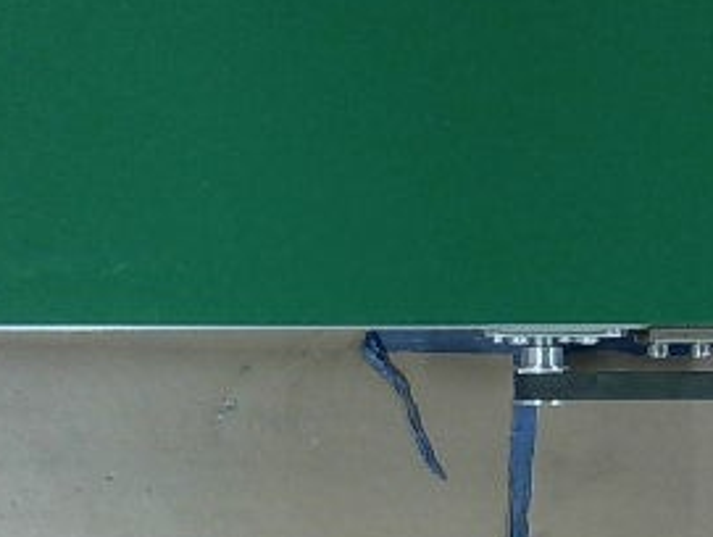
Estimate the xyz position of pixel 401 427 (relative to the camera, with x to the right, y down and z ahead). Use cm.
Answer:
(1.7, 6.3, 48.2)

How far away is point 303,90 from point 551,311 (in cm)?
11.1

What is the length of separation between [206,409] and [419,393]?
84mm

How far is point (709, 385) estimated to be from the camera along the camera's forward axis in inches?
16.56

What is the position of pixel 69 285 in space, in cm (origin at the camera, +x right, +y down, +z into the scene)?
(-9.4, 0.6, 41.6)

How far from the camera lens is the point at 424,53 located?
0.423 metres

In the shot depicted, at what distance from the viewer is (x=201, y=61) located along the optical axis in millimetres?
424

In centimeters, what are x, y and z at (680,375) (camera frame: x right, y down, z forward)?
(11.4, 3.7, 42.3)

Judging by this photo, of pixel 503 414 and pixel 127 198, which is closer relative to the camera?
pixel 127 198

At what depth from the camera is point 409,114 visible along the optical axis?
421 millimetres

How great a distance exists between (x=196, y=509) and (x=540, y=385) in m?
0.146

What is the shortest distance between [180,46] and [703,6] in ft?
0.583

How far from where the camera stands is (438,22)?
1.391 ft

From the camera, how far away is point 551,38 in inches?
16.65

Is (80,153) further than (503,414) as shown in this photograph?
No

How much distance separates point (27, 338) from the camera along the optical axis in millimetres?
487

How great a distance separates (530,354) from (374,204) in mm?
80

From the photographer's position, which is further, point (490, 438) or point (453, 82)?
point (490, 438)

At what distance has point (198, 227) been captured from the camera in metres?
0.418

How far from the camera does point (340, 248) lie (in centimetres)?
41.6
